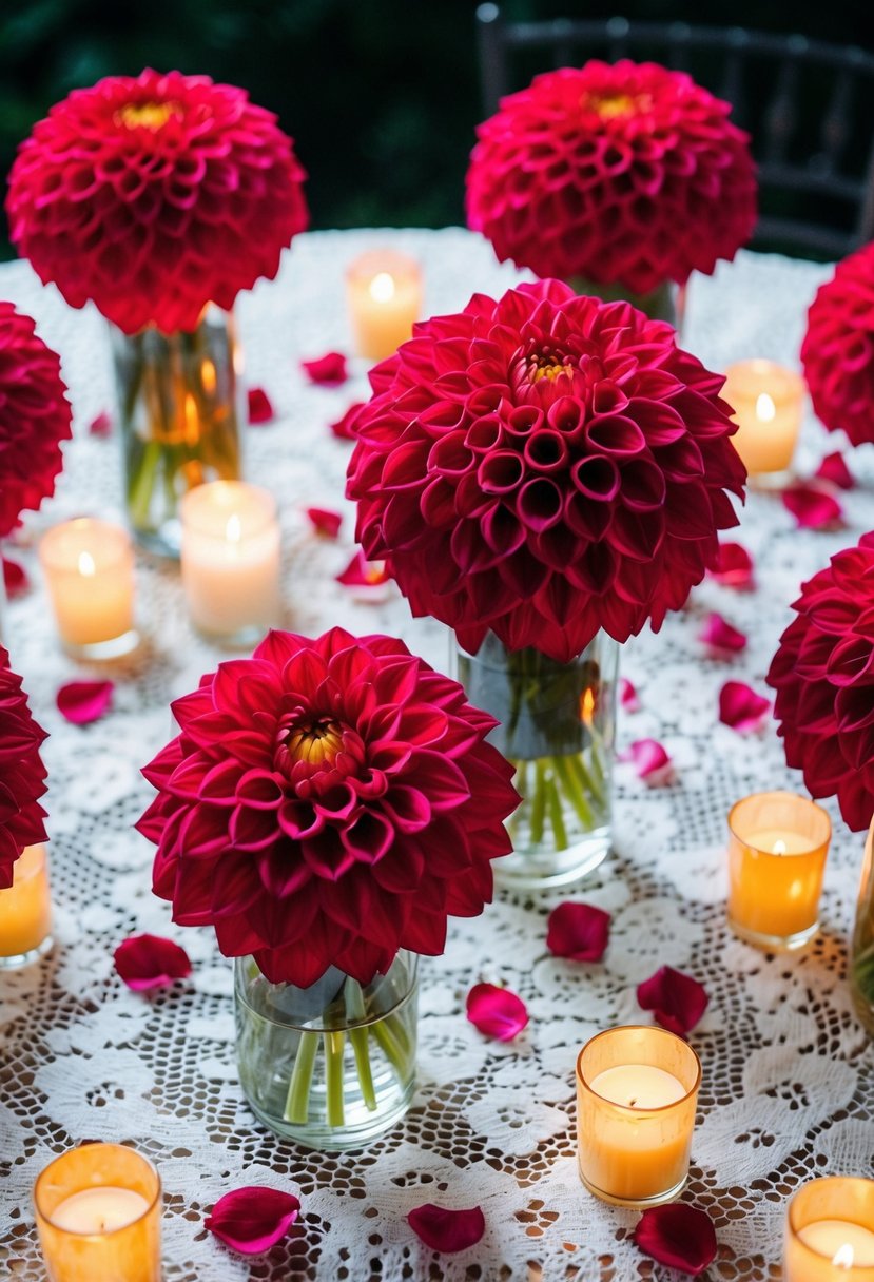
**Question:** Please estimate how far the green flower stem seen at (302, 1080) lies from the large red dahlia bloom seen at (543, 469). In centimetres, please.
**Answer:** 29.8

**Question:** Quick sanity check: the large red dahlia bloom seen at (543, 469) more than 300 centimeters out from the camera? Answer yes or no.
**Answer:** no

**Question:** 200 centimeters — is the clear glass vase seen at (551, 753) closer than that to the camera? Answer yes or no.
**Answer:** yes

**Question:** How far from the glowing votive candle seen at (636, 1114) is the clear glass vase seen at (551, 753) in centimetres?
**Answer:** 22.9

